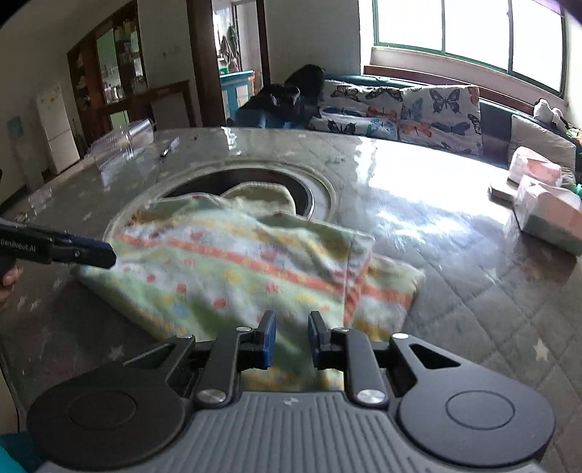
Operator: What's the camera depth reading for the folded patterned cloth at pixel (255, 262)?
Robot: Maybe 22.1cm.
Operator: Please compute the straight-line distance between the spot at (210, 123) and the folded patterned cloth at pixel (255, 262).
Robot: That's roughly 282.6cm.
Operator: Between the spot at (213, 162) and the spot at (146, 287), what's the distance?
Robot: About 32.4cm apart.
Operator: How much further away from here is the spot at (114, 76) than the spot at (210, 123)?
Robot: Roughly 63.0cm.
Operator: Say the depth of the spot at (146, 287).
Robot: Around 20.3cm.
